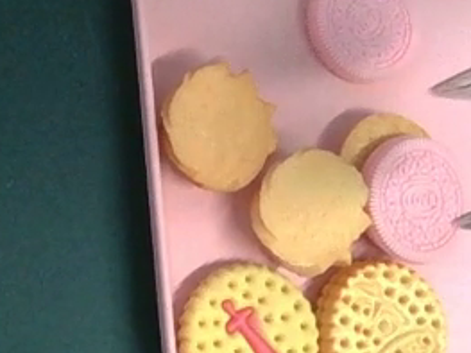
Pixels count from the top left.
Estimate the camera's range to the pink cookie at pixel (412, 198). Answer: 29.0 centimetres
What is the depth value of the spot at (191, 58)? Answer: 27.1 centimetres
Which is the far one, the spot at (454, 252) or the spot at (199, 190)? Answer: The spot at (454, 252)
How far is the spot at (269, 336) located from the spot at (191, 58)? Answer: 9.6 centimetres
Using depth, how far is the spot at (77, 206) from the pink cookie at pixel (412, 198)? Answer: 11.8 centimetres
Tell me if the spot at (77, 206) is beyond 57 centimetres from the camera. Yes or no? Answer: No
